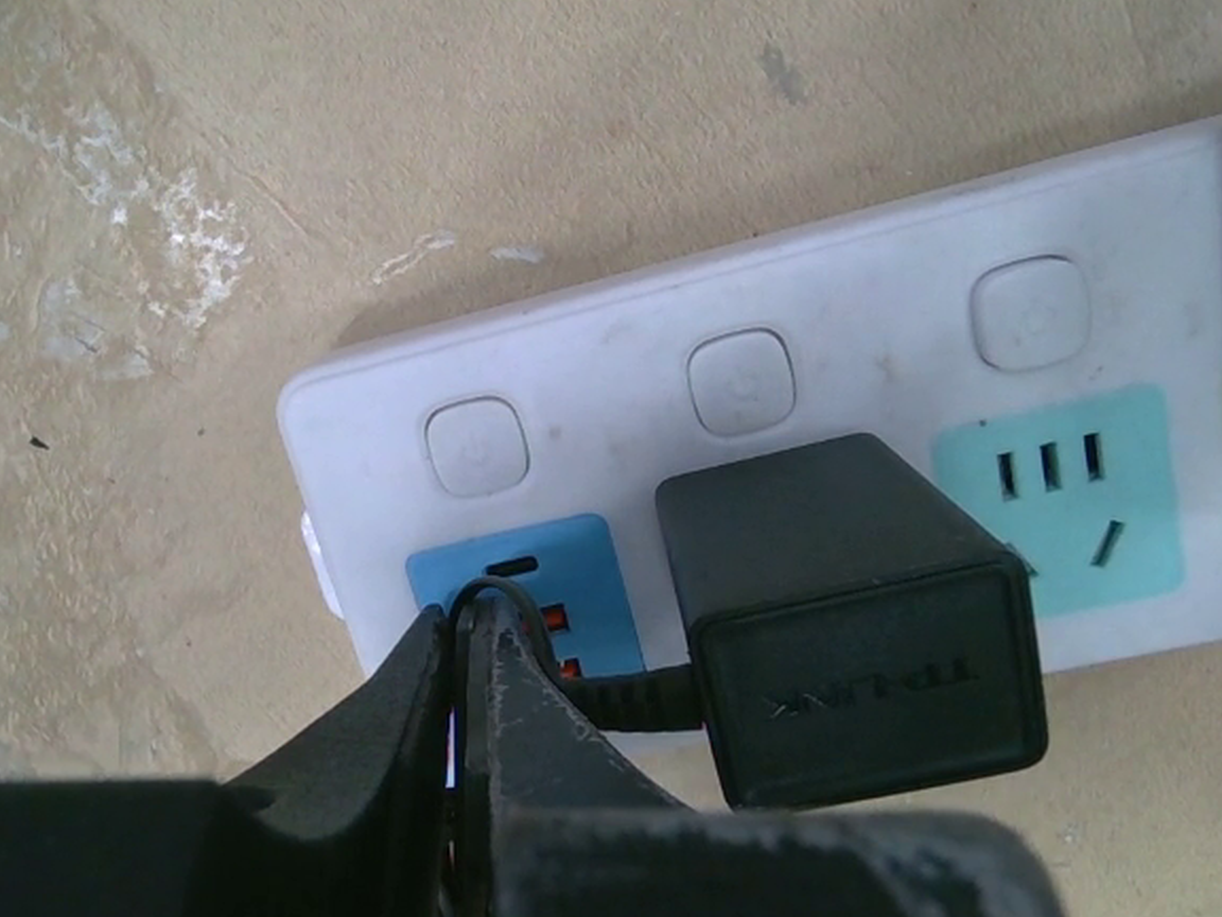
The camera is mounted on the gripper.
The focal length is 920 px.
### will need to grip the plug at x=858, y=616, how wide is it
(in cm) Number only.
3.6

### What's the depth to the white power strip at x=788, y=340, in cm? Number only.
13.3

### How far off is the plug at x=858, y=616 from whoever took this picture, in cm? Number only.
9.7

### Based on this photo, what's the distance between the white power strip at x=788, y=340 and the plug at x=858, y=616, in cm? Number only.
5.0

